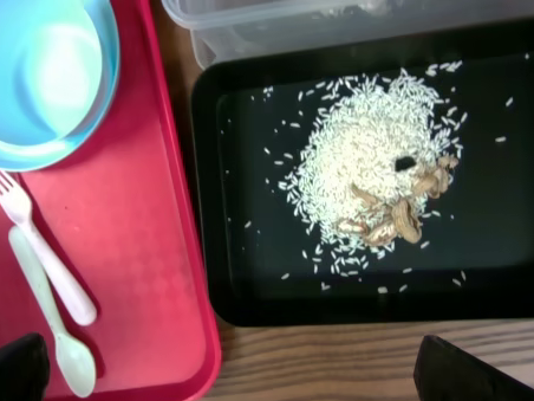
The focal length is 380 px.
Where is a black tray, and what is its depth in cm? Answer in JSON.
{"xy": [531, 179], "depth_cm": 26.6}
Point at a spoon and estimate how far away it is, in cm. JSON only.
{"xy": [76, 362], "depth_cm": 32.7}
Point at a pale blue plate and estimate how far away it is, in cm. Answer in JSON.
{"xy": [18, 110], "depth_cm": 32.4}
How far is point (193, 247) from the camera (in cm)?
30.4
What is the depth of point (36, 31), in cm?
31.9
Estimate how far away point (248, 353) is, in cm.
31.4
